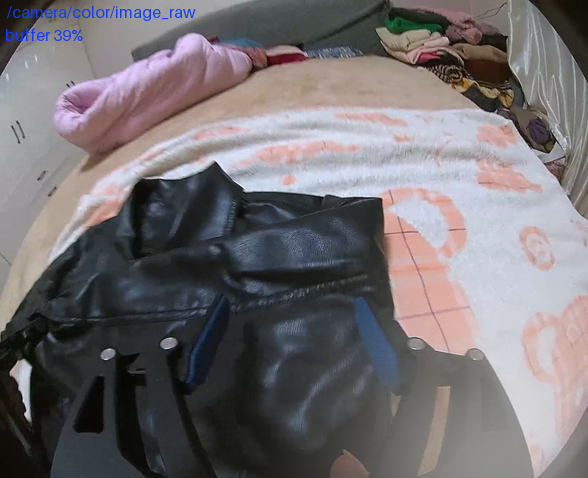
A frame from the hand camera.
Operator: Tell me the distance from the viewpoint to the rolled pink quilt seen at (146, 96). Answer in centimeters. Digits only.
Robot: 55.1
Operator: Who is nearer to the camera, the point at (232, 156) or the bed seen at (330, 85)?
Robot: point at (232, 156)
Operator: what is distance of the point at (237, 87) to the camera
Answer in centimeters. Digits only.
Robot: 75.2
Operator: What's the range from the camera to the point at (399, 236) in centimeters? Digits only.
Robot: 18.6
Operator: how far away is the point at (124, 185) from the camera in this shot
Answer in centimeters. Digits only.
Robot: 31.4
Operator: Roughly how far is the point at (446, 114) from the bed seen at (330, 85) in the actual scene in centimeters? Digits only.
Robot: 36.1
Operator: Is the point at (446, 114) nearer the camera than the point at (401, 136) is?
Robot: nope
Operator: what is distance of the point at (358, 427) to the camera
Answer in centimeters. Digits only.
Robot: 8.3
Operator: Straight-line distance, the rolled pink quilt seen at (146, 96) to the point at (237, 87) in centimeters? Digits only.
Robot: 37.6
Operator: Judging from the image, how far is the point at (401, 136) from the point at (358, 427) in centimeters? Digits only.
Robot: 34.7
